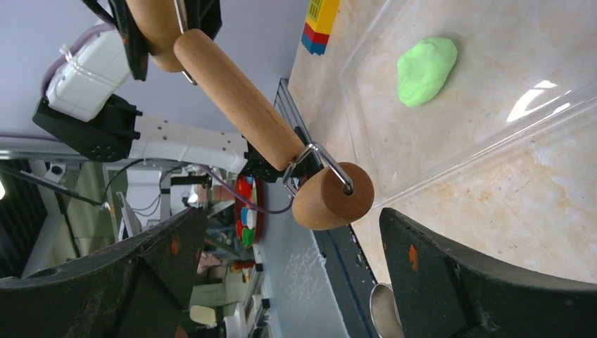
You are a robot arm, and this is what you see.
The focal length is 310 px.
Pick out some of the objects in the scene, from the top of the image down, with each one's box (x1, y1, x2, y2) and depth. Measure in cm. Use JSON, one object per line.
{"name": "clear plastic tray", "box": [341, 0, 597, 207], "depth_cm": 24.7}
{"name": "toy building block", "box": [301, 0, 340, 55], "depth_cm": 55.7}
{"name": "green play dough", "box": [397, 37, 458, 108], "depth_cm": 31.8}
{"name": "green play dough", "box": [241, 228, 256, 248], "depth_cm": 100.3}
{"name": "metal cup", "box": [370, 284, 405, 338], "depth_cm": 38.2}

